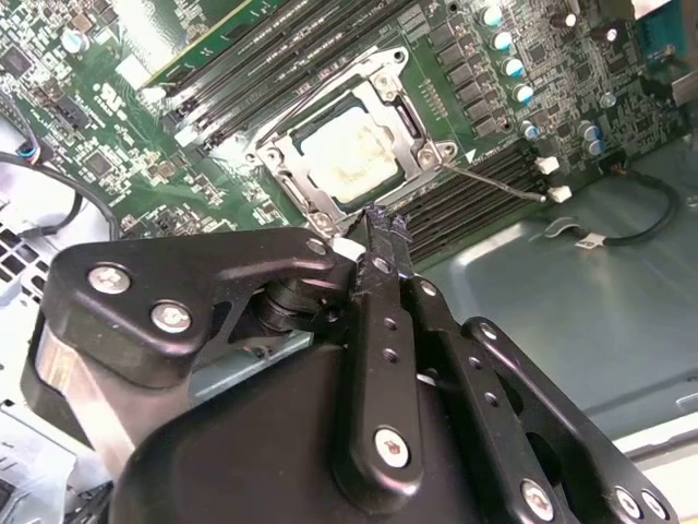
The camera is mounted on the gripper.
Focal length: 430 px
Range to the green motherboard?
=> ~225 millimeters
